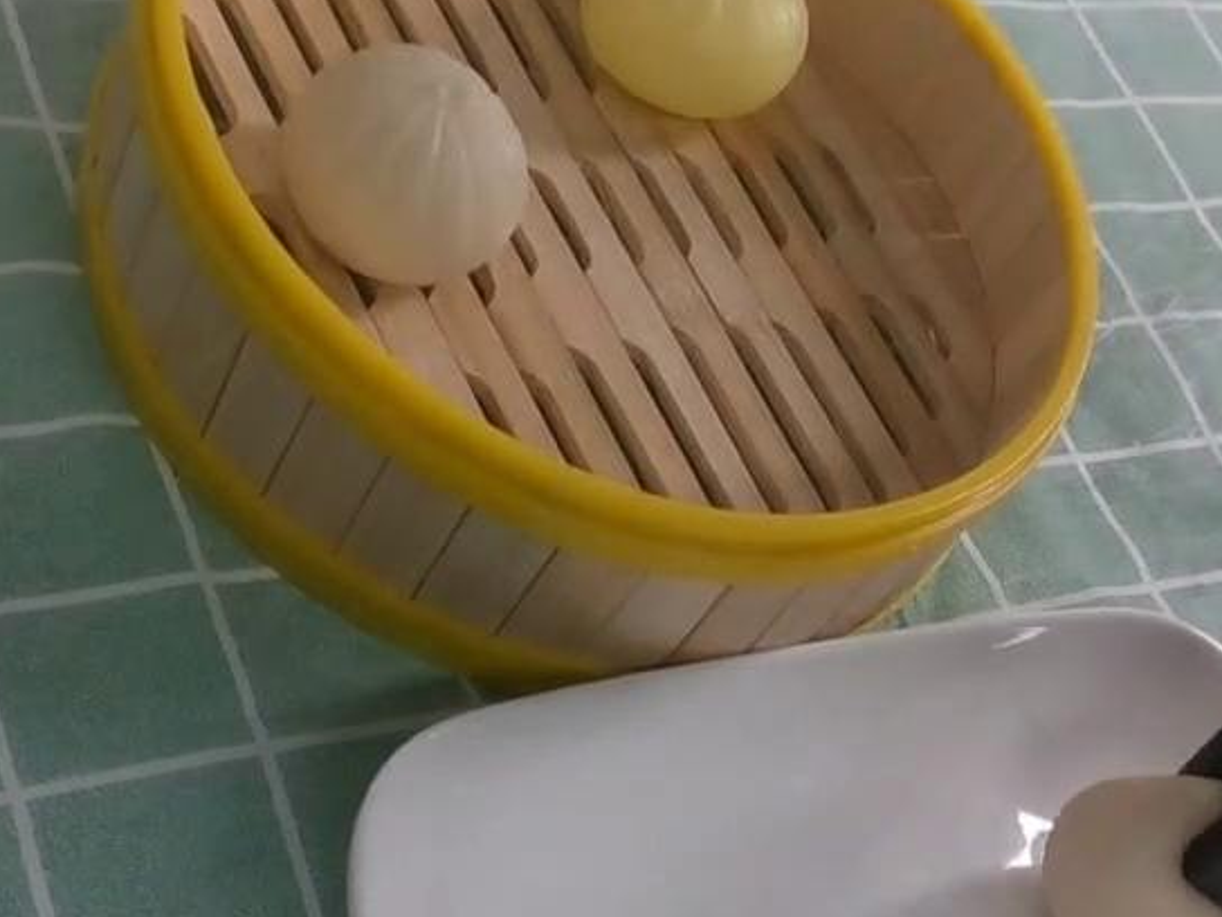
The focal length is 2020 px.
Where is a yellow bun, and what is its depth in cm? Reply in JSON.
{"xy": [690, 10], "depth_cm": 47.2}
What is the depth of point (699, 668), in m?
0.419
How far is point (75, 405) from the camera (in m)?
0.423
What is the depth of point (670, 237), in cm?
47.7
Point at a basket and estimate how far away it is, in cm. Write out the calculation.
Location: (479, 475)
Edge pixels: (128, 11), (1032, 463)
Apparent size = √((1032 - 128)² + (463 - 11)²) = 1011 px
Real size ≈ 20.4 cm
Depth = focal length · real size / apparent size = 2020 · 20.4 / 1011 = 40.8 cm
